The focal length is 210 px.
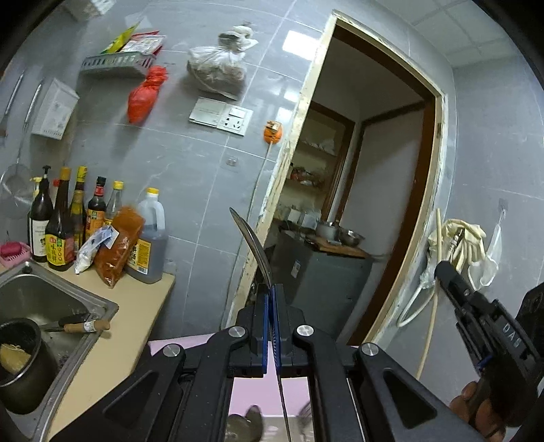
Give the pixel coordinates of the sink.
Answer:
(51, 303)

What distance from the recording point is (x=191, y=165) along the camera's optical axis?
21.25 inches

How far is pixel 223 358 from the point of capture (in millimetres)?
64

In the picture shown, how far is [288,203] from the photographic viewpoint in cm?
201.8

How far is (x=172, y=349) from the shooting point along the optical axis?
0.216 ft

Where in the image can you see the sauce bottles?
(61,221)

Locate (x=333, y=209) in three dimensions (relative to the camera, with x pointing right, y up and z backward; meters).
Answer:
(0.611, 0.259, -1.921)

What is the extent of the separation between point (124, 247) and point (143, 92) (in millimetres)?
418

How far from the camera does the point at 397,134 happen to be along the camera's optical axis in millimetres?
1207

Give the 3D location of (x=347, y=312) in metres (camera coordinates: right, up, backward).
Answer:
(0.533, -0.505, -1.278)

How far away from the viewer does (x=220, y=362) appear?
0.062 metres

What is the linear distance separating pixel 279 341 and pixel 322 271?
1.090m

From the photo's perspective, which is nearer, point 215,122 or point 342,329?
point 215,122

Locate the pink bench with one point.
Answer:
(180, 342)

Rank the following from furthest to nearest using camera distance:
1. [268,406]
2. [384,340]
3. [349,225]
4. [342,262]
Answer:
[349,225]
[342,262]
[384,340]
[268,406]

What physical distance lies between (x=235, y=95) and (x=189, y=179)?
0.278 meters

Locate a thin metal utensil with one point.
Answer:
[253,241]

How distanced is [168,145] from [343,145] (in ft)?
5.836

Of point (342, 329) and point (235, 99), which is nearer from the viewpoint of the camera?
point (235, 99)

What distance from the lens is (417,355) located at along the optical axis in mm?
685

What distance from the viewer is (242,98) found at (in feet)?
1.691
